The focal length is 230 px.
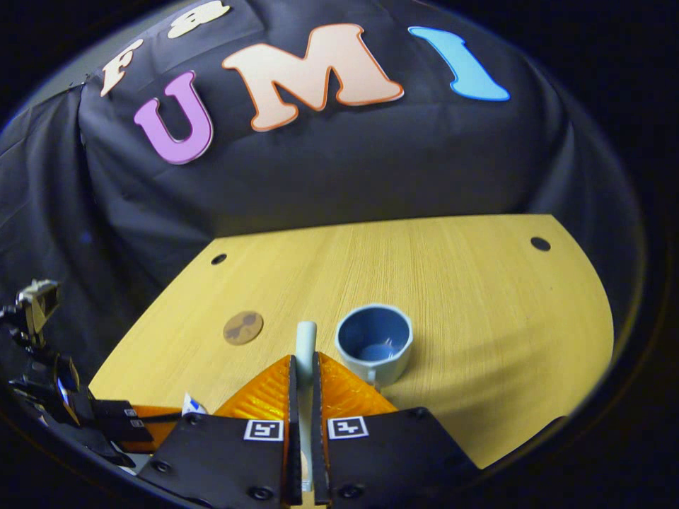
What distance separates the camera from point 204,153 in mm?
483

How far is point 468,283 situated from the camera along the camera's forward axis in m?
0.357

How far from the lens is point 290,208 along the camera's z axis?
60.0cm

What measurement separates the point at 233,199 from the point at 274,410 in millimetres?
650

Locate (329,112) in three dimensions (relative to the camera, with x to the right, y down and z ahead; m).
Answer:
(-0.006, -0.355, 0.410)

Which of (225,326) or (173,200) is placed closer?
(225,326)

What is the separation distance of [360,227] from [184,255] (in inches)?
25.77

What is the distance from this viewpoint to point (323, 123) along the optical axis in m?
0.430

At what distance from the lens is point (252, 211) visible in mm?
620

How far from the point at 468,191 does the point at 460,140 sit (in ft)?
0.484

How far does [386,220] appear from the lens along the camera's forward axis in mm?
595

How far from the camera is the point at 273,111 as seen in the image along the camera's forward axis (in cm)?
40.8

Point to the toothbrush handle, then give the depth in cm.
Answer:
[305,338], 13.4 cm

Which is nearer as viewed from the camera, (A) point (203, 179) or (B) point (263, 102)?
(B) point (263, 102)

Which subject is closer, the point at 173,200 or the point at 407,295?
the point at 407,295

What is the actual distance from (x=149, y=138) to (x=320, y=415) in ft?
2.606

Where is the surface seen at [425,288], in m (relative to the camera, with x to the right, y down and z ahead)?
(0.152, 0.066, 0.373)

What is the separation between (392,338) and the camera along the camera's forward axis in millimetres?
255

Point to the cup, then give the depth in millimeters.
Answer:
(374,344), 272 millimeters
